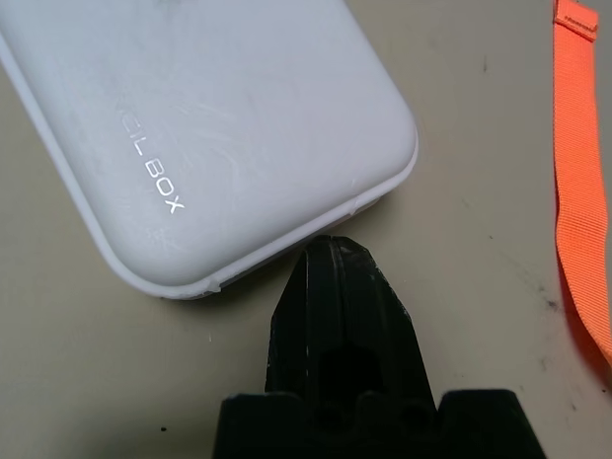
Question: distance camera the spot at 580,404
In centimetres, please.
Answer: 14.2 centimeters

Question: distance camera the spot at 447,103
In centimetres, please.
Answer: 16.3 centimeters

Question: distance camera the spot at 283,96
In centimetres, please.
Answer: 10.0 centimeters

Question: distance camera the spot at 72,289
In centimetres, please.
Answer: 10.0 centimeters

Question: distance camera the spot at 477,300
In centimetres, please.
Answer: 14.1 centimeters

